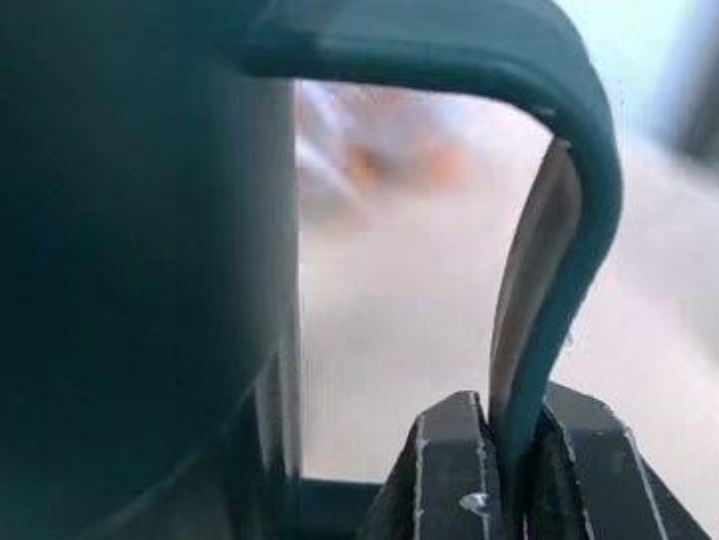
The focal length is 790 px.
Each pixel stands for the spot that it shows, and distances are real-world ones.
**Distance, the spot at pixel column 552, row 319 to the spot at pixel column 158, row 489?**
Best guess: 40 mm.

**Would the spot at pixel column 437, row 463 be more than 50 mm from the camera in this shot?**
yep

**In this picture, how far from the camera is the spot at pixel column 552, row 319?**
Its depth is about 70 mm.

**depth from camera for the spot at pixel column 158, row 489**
It's roughly 75 mm from the lens.

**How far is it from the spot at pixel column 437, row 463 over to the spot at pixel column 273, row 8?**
Straight line: 42 mm.

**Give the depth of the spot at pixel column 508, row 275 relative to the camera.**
84 mm.

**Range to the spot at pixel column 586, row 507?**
Estimated at 66 mm.

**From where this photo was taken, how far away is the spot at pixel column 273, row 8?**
Roughly 64 mm.

